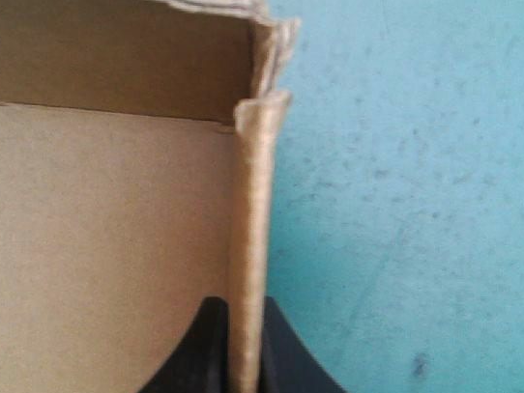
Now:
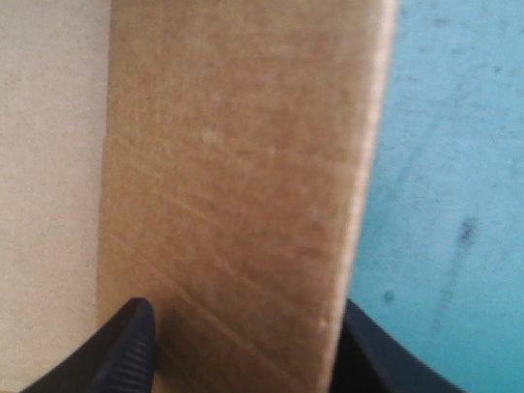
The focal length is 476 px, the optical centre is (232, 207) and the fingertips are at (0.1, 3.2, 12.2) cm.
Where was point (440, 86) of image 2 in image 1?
[383, 230]
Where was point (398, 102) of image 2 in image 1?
[346, 246]
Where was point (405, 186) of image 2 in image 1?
[358, 323]
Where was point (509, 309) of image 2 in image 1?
out of view
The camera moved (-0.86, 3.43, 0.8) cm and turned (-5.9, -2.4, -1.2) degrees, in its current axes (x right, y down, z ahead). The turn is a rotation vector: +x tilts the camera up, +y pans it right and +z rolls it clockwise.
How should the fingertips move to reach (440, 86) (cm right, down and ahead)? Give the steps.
Same point in image 1: (383, 230)
Lens distortion: small
Corrected for the turn = (383, 230) rotated by (5.9, 2.4, 1.2) degrees = (405, 184)
Shift in y = 184 - 86 = 98 px
Pixels from centre = 184 - 207 = -23 px
Depth = (focal length * move down - pixels from centre * move ahead) / shift = (476 * 3.43 - (-23) * 0.8) / 98 = (1632.68 - (-18.4)) / 98 = 1651.08 / 98 = 16.8 cm
Right of the camera = (x - centre x) * depth / focal length = (440 - 232) * 16.8 / 476 = 7.3 cm
Down from the camera = (y - centre y) * depth / focal length = (86 - 207) * 16.8 / 476 = -4.3 cm
Offset = (right, down, depth) - fingertips = (7.3, -4.3, 16.8) - (0.1, 3.2, 12.2) = (7.2, -7.5, 4.6) cm
Is that point where the fingertips would close? no
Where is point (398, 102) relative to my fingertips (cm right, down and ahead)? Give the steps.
Same point in image 1: (346, 246)
Lens distortion: small
Corrected for the turn = (346, 246) rotated by (5.9, 2.4, 1.2) degrees = (367, 200)
Shift in y = 200 - 102 = 98 px
Pixels from centre = 200 - 207 = -7 px
Depth = (focal length * move down - pixels from centre * move ahead) / shift = (476 * 3.43 - (-7) * 0.8) / 98 = (1632.68 - (-5.6)) / 98 = 1638.28 / 98 = 16.7 cm
Right of the camera = (x - centre x) * depth / focal length = (398 - 232) * 16.7 / 476 = 5.8 cm
Down from the camera = (y - centre y) * depth / focal length = (102 - 207) * 16.7 / 476 = -3.7 cm
Offset = (right, down, depth) - fingertips = (5.8, -3.7, 16.7) - (0.1, 3.2, 12.2) = (5.7, -6.9, 4.5) cm
Is that point where the fingertips would close? no
